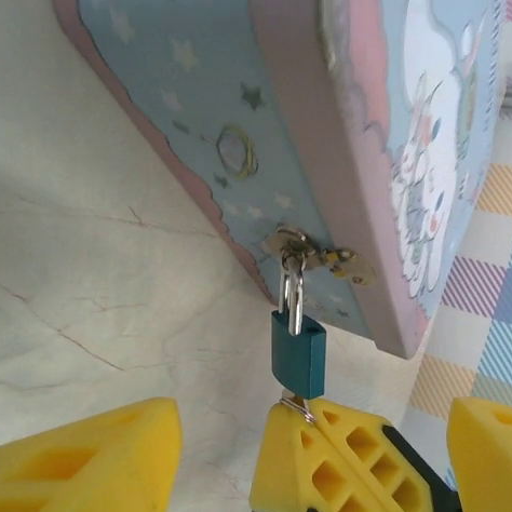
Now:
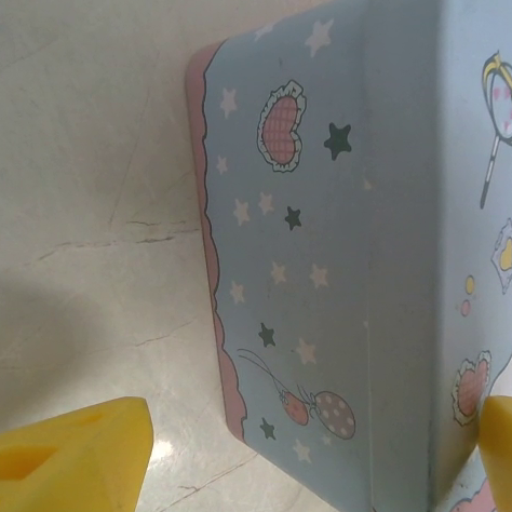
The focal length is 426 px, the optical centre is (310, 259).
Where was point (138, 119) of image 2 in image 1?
out of view
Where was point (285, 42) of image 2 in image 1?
out of view
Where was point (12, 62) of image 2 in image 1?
out of view
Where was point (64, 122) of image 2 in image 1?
out of view
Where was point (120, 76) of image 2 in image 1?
out of view
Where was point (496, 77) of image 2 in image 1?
out of view
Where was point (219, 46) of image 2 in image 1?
out of view
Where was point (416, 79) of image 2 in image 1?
out of view
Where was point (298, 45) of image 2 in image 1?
out of view
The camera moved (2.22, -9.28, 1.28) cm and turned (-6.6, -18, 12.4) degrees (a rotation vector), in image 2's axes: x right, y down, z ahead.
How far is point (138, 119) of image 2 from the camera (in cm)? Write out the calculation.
Match in image 1: out of view, so can't triangulate
Estimated depth ~ 10.4 cm
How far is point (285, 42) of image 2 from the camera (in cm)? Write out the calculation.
Match in image 1: out of view, so can't triangulate
Estimated depth ~ 8.2 cm
